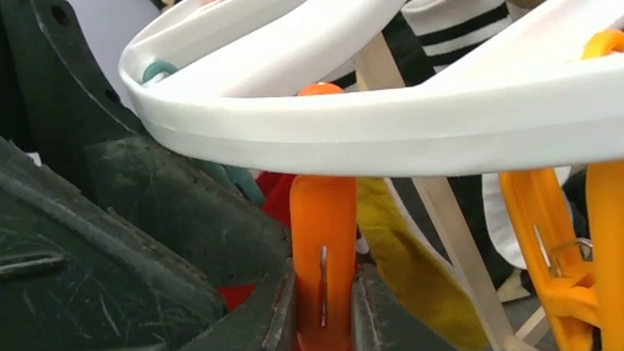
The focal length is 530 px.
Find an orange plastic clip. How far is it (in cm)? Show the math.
Location: (323, 196)
Edge pixels: (294, 268), (355, 268)
Size in pixels = 355 − 294 = 61 px
Real size ≈ 1.5 cm
Depth = focal length × real size / size in pixels = 530 × 1.5 / 61 = 13.0 cm
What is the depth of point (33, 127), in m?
0.16
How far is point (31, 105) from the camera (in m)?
0.16
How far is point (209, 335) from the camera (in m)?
0.09
